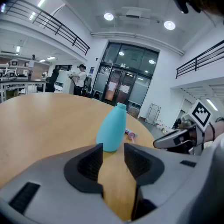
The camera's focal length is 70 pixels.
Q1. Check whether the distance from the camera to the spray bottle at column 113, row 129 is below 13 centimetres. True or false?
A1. False

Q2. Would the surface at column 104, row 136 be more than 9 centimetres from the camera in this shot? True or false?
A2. True

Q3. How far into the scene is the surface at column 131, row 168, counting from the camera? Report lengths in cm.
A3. About 8.8 centimetres from the camera.

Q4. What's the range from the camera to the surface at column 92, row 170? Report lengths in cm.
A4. It's 7.4 centimetres away.

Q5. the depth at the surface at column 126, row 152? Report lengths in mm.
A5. Looks like 103 millimetres.

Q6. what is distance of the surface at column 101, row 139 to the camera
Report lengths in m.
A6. Its depth is about 0.208 metres.

